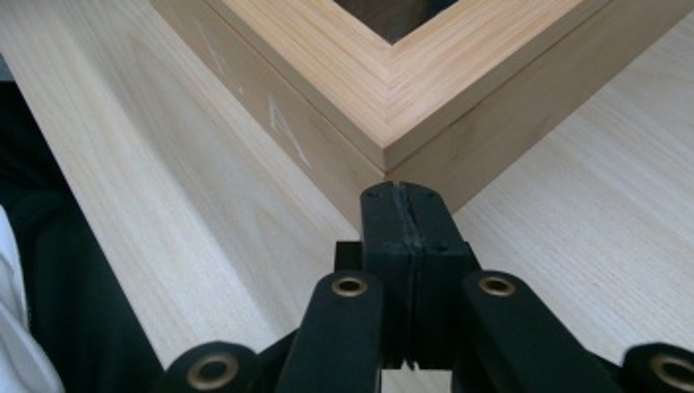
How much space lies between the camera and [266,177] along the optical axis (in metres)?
0.203

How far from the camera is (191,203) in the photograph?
0.658ft

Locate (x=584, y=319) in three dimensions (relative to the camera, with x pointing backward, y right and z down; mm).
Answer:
(-158, 90, 46)

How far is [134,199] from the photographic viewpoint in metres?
0.205

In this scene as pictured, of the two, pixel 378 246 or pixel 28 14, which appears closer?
pixel 378 246

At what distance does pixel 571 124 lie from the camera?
0.647 feet

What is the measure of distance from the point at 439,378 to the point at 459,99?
10.3cm

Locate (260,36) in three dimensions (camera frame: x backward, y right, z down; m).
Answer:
(-0.124, -0.025, -0.047)

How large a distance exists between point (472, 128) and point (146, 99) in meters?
0.185

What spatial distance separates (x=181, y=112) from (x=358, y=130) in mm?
154

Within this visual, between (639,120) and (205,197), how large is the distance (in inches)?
8.13

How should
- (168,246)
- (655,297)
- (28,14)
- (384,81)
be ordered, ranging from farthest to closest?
(28,14) → (168,246) → (655,297) → (384,81)

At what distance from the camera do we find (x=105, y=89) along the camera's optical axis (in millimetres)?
241

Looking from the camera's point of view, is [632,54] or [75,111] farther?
[75,111]

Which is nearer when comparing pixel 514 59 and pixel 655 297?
pixel 514 59

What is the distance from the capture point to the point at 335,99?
0.109 metres

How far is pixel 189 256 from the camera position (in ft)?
0.618

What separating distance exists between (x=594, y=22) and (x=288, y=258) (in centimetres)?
14.2

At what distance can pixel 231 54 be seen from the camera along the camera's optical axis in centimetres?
16.9

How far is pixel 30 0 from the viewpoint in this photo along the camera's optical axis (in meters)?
0.288

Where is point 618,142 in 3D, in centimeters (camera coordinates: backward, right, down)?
(-19.0, 12.4, -2.5)

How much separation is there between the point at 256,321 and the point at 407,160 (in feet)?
0.353

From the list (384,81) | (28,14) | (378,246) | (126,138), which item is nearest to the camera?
(378,246)
